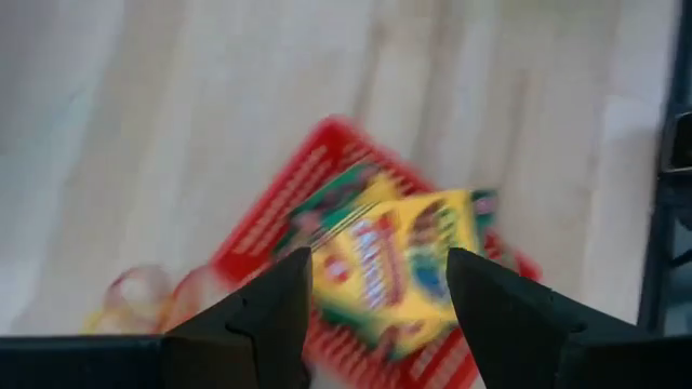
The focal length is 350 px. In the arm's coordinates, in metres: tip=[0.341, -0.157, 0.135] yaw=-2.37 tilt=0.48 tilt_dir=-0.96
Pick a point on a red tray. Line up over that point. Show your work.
Red tray: at (276, 211)
Going straight down, the gripper lands at: (354, 251)
Error right in the picture ≈ -0.045 m
Error up in the picture ≈ 0.023 m
Picture right, in the arm's axes = (cos(yaw), sin(yaw)) = (cos(-2.37), sin(-2.37)) = (-0.717, -0.697)
Picture up, in the arm's axes = (-sin(yaw), cos(yaw)) = (0.697, -0.717)
Move = error right · picture right + error up · picture up = -0.045 · (-0.717, -0.697) + 0.023 · (0.697, -0.717) = (0.048, 0.015) m
Goal = tip + move = (0.341, -0.157) + (0.048, 0.015) = (0.389, -0.142) m
Distance to move = √(0.048² + 0.015²) = 0.050 m
Lined up already (within 0.02 m)? 0.050 ≥ 0.02, so no
